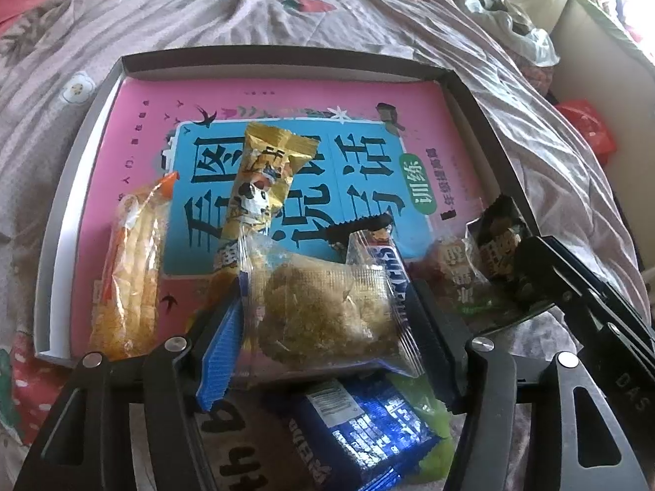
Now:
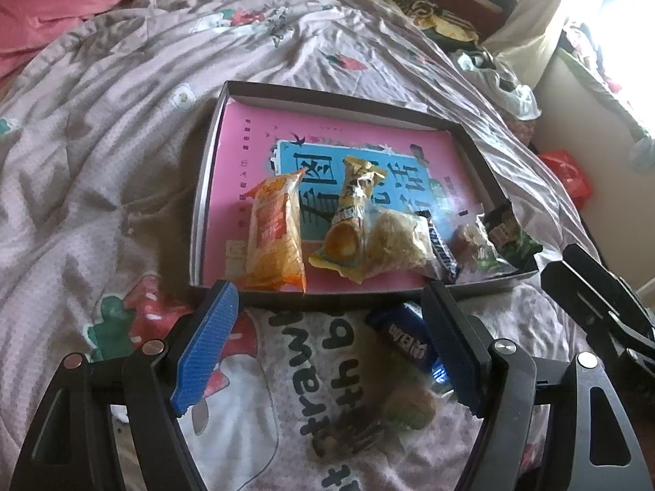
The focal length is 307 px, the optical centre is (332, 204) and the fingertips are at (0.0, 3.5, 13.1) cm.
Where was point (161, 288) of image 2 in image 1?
[29, 347]
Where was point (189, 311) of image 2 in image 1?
[53, 377]
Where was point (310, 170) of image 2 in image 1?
[213, 162]
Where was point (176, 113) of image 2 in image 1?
[69, 110]
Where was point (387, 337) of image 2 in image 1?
[288, 431]
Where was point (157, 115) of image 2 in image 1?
[43, 120]
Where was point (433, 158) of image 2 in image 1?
[411, 122]
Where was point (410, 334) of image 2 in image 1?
[310, 444]
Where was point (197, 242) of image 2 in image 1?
[53, 287]
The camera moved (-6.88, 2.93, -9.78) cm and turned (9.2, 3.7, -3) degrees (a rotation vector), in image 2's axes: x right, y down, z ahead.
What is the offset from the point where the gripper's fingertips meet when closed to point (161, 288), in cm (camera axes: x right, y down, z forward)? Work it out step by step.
In image 1: (29, 347)
Lens distortion: too large to triangulate
Estimated depth ≈ 16.4 cm
Right of the camera ≈ -10.6 cm
Down from the camera ≈ 5.2 cm
From the fingertips = (right, down, depth) − fingertips = (-10.6, 5.2, 16.4) − (0.0, 3.5, 13.1) = (-10.6, 1.7, 3.3) cm
If I closed now, would that point be between the fingertips? no
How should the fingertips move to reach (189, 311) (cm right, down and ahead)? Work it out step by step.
In image 1: (53, 377)
Lens distortion: too large to triangulate
Estimated depth ≈ 16.0 cm
Right of the camera ≈ -8.5 cm
Down from the camera ≈ 6.4 cm
From the fingertips = (right, down, depth) − fingertips = (-8.5, 6.4, 16.0) − (0.0, 3.5, 13.1) = (-8.5, 2.9, 2.9) cm
If I closed now, would that point be between the fingertips? no
